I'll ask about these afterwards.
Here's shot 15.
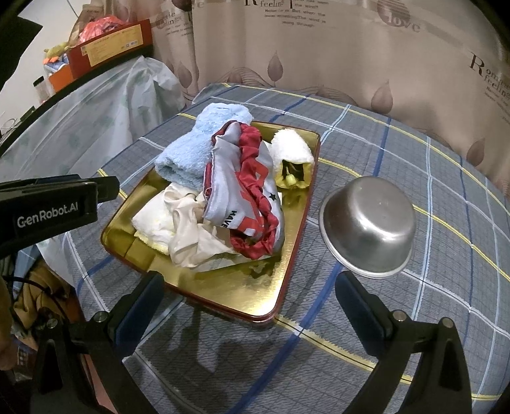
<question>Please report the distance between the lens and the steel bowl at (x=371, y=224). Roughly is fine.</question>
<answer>About 17 centimetres</answer>
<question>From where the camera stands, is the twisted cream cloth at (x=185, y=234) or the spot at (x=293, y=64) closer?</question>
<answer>The twisted cream cloth at (x=185, y=234)</answer>
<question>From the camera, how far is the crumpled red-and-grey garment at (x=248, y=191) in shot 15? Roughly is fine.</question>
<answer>About 17 centimetres</answer>
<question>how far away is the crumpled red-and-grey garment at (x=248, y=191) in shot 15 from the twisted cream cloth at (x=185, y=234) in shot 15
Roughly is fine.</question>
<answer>About 6 centimetres</answer>
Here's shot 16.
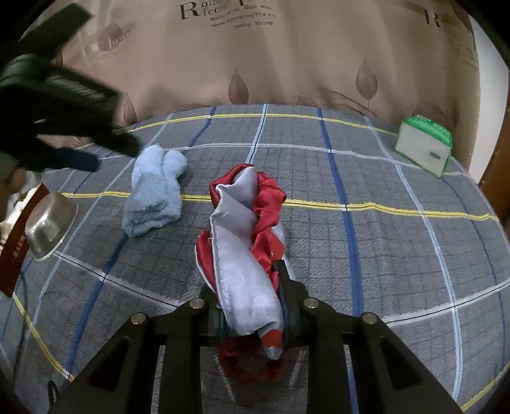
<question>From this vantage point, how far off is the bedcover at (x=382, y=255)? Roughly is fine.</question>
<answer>About 14 centimetres</answer>
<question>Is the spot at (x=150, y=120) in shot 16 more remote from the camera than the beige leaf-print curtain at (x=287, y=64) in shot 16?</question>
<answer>Yep</answer>
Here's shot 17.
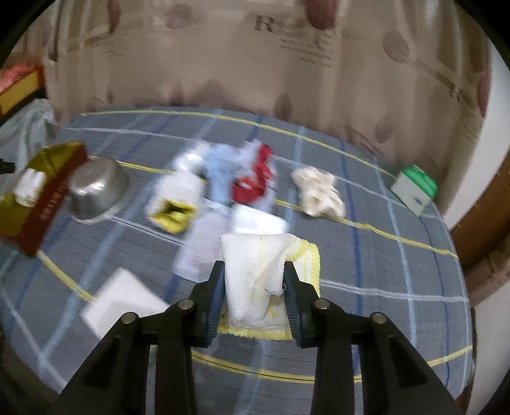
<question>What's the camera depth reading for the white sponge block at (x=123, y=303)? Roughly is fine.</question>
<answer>About 13 centimetres</answer>
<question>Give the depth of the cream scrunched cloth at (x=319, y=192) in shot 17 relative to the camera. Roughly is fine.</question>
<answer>About 26 centimetres</answer>
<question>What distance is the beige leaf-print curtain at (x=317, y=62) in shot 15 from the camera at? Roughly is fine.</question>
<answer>About 39 centimetres</answer>
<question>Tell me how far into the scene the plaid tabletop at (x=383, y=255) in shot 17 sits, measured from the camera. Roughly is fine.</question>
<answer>About 25 centimetres</answer>
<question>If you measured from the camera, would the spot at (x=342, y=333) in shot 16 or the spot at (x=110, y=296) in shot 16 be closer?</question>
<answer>The spot at (x=342, y=333) in shot 16</answer>
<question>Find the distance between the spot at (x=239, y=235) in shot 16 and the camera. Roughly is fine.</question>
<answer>About 9 centimetres</answer>
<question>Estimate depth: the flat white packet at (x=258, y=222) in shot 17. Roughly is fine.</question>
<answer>About 21 centimetres</answer>
